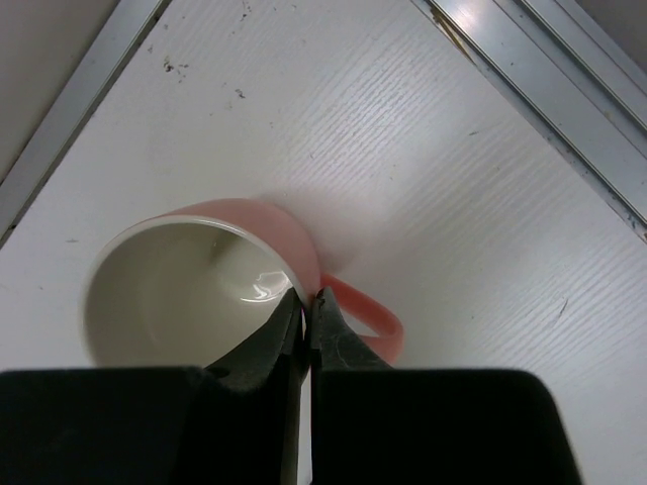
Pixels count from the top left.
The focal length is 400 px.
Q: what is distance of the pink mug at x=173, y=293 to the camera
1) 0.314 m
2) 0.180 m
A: 2) 0.180 m
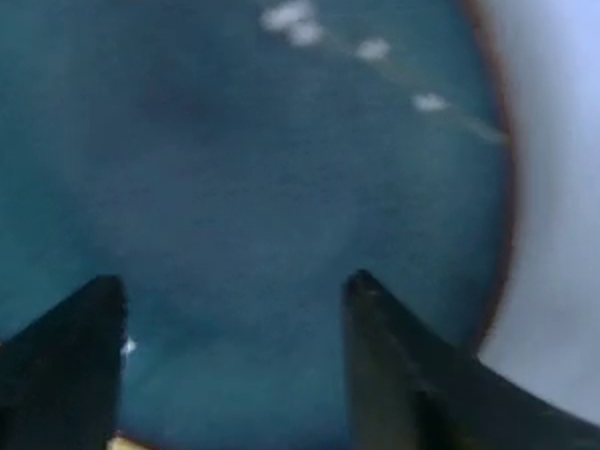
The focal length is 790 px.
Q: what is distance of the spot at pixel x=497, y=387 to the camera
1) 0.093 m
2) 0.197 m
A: 1) 0.093 m
